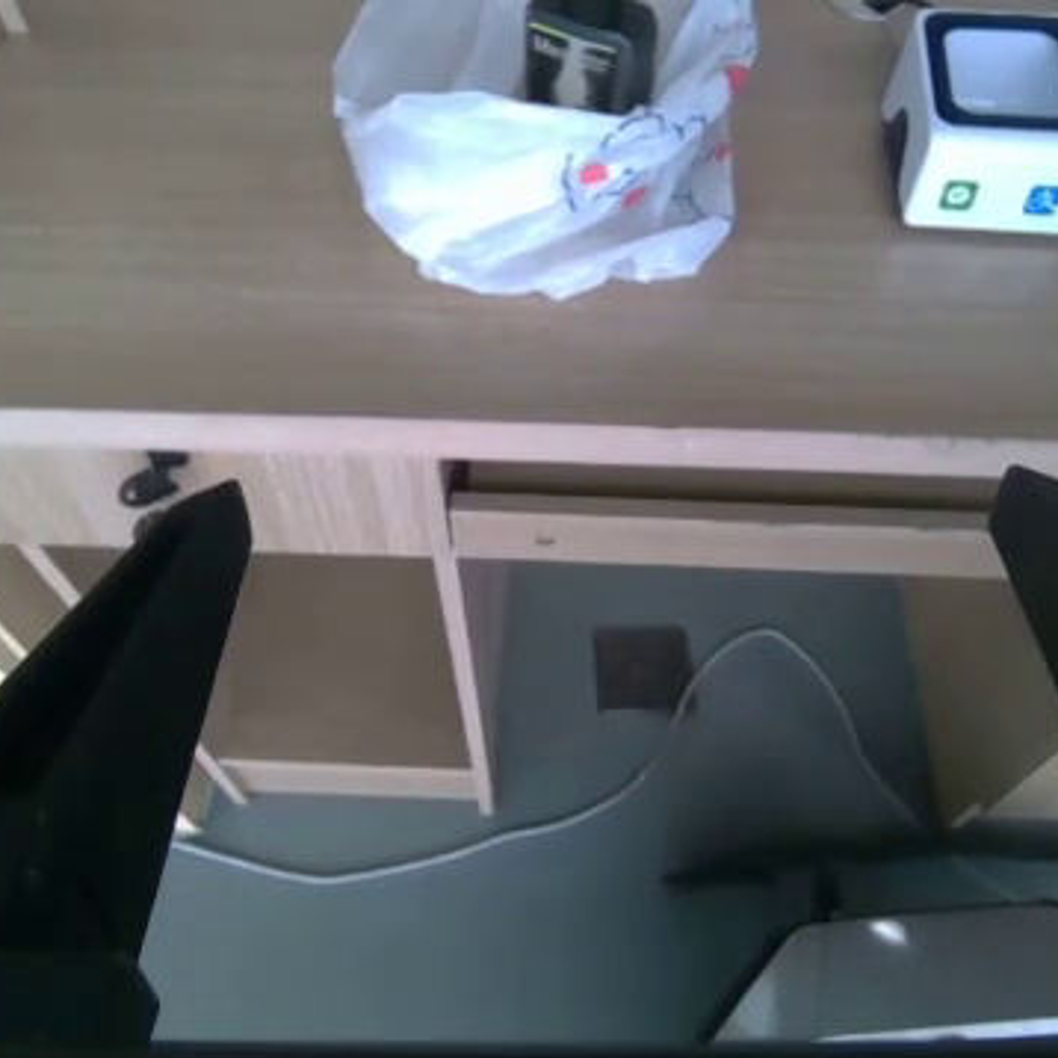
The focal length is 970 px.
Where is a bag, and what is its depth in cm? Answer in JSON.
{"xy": [536, 196], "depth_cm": 47.3}
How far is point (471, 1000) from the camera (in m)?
0.991
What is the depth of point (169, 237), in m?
0.544
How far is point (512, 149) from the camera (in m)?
0.459
